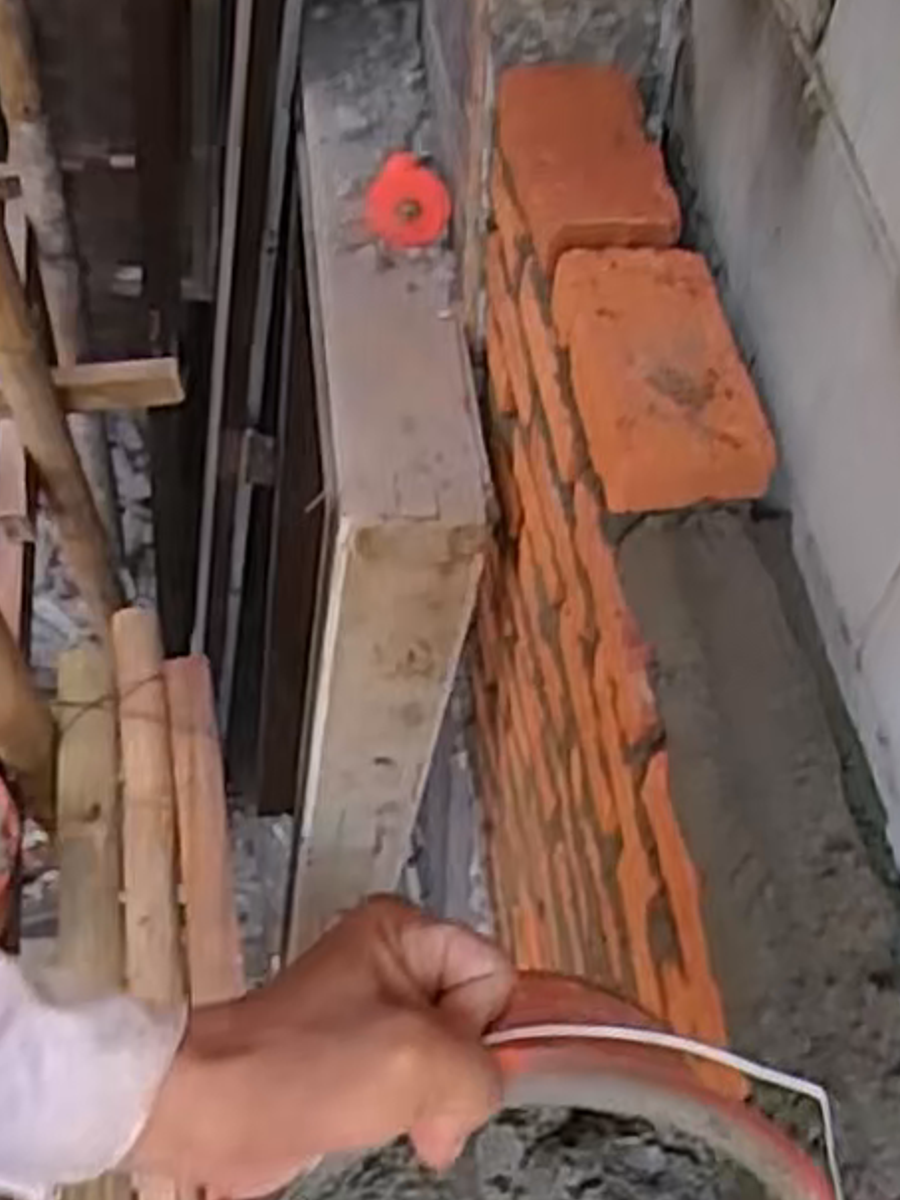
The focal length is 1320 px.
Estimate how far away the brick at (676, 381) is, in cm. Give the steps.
Endpoints: (623, 247), (692, 507)
Real span ≈ 17.6 cm
Apparent span = √((692 - 623)² + (507 - 247)²) = 269 px
Depth = focal length × real span / apparent span = 1320 × 17.6 / 269 = 86.4 cm
